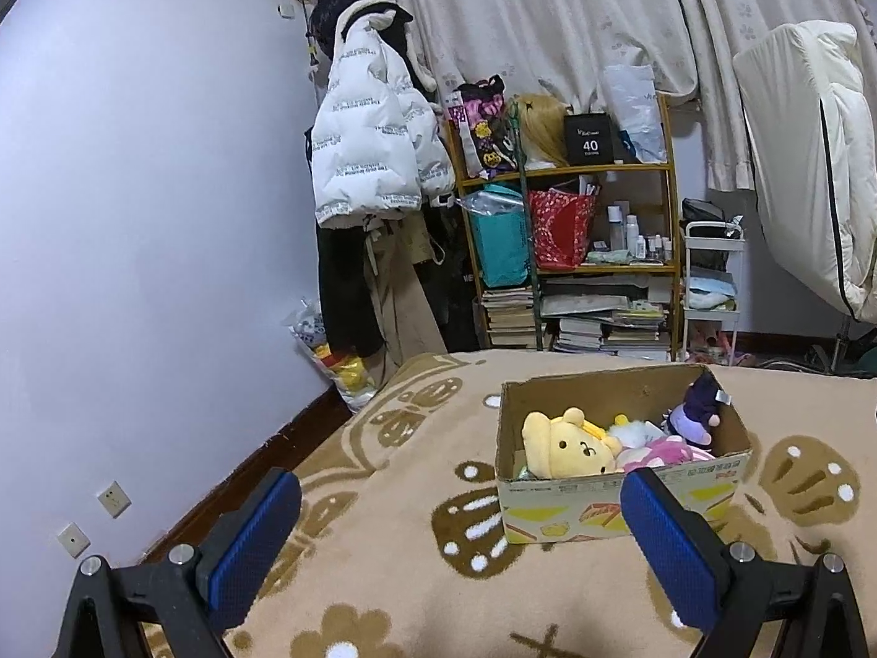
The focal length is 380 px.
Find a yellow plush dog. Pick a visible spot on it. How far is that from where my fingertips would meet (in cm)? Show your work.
Where the fingertips would meet: pixel (461, 460), depth ≈ 13.1 cm
Yellow plush dog: pixel (564, 447), depth ≈ 31.1 cm
Ahead = object depth − fingertip depth = 31.1 − 13.1 = 18.0 cm
Right of the fingertips ≈ 8.8 cm
Down from the fingertips ≈ 3.8 cm
Total distance = √(ahead² + right² + down²) = √(18.0² + 8.8² + 3.8²) = 20.4 cm
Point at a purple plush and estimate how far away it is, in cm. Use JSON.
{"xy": [695, 416], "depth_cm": 35.3}
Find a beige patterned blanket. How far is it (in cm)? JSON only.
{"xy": [389, 645], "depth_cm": 27.2}
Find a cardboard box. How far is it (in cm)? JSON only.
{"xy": [582, 508], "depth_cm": 31.5}
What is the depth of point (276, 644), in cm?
26.7
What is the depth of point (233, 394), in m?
1.095
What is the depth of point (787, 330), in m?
1.143
